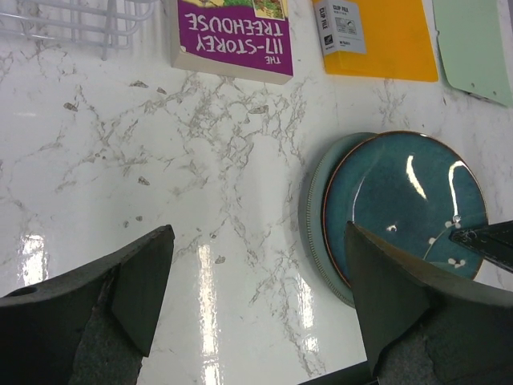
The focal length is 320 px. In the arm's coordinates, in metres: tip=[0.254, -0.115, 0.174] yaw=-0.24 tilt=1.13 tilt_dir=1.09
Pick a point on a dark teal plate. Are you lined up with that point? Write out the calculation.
Dark teal plate: at (401, 184)
Spot straight below the gripper: (179, 243)
Offset right in the picture ≈ 0.261 m
Offset up in the picture ≈ 0.073 m
Picture right, in the arm's axes = (cos(yaw), sin(yaw)) = (cos(-0.24), sin(-0.24)) = (0.971, -0.238)
Picture up, in the arm's axes = (-sin(yaw), cos(yaw)) = (0.238, 0.971)
Move = offset right × picture right + offset up × picture up = 0.261 × (0.971, -0.238) + 0.073 × (0.238, 0.971) = (0.271, 0.009) m
New position = tip + move = (0.254, -0.115) + (0.271, 0.009) = (0.525, -0.106) m
Length of the move = √(0.271² + 0.009²) = 0.271 m
Lined up (within 0.02 m)? 0.271 ≥ 0.02, so no
